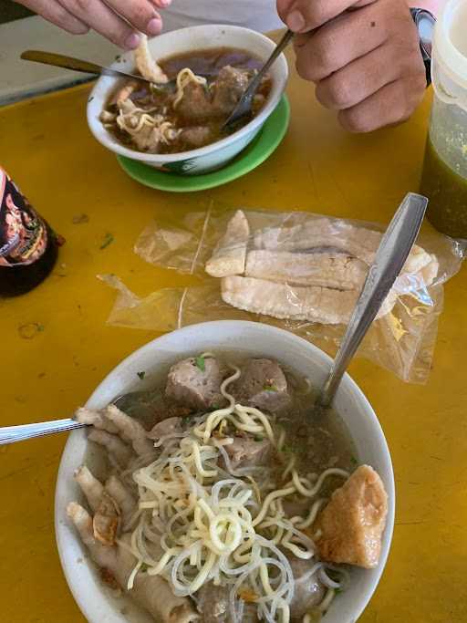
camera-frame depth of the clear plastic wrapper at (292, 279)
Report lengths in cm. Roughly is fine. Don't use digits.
fifty-seven centimetres

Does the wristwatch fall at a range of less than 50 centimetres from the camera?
no

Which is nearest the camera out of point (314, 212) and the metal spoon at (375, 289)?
the metal spoon at (375, 289)

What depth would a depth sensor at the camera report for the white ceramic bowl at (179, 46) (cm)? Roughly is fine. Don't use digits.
sixty-six centimetres

